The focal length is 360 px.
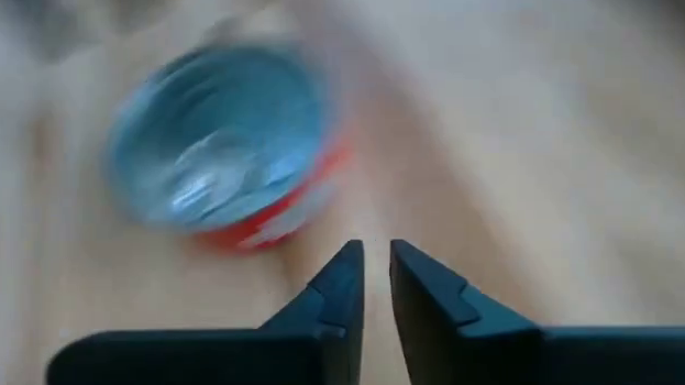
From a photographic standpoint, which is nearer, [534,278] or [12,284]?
[534,278]

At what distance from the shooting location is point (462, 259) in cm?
12.8

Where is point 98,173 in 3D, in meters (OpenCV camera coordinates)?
(-0.115, -0.009, 0.169)

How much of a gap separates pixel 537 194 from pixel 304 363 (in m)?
0.127

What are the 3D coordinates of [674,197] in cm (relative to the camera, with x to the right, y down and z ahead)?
(12.1, 0.2, 12.7)

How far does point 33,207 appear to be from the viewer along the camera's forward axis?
0.540ft

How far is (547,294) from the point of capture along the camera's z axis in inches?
4.65

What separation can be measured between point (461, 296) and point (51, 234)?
0.174m

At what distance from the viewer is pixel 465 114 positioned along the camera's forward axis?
156 millimetres

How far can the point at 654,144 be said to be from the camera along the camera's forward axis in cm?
13.7

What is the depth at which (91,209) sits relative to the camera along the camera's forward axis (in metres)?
0.160

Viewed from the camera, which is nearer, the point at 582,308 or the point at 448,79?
the point at 582,308

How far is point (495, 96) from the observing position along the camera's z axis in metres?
0.158

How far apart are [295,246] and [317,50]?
0.107 meters

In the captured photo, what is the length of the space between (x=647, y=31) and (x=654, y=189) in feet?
0.283

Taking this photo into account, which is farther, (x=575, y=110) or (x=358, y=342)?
(x=575, y=110)

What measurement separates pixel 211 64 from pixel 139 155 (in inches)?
1.77

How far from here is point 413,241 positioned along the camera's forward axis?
13.3 centimetres

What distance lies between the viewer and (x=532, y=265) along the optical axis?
0.403 ft

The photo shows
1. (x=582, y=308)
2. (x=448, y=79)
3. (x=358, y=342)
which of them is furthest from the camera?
(x=448, y=79)

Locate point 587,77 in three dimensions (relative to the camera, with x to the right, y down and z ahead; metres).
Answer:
(0.109, -0.051, 0.156)

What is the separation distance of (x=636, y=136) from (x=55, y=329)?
23.8 centimetres

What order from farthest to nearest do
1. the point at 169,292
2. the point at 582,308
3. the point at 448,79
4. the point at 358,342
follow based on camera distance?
the point at 448,79 > the point at 169,292 > the point at 582,308 > the point at 358,342
